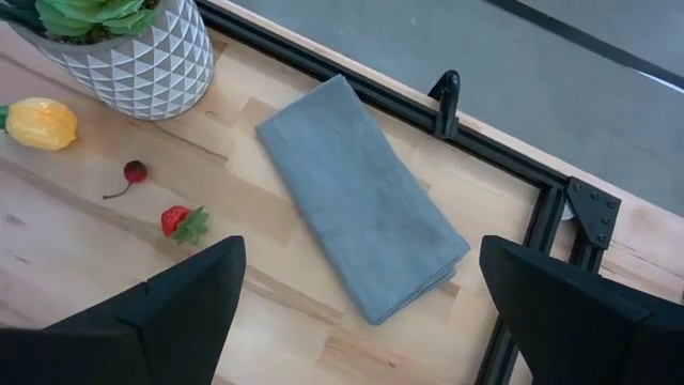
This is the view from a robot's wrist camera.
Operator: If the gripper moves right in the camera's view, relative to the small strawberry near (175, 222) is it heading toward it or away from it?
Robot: away from it
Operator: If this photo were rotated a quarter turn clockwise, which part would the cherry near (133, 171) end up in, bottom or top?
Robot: top
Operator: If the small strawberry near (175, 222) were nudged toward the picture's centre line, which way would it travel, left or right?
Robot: right
